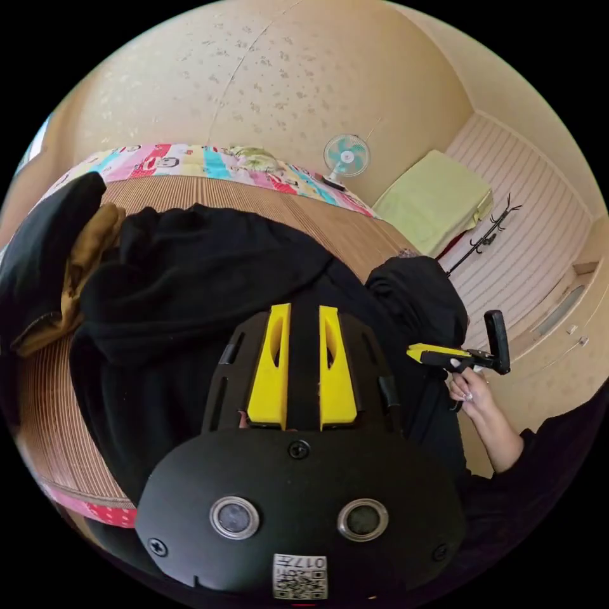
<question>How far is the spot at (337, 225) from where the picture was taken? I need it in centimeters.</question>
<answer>70.3 cm</answer>
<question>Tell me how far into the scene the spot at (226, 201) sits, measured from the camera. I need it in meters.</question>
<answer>0.463 m</answer>
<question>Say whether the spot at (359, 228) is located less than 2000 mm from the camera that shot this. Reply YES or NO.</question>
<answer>YES</answer>
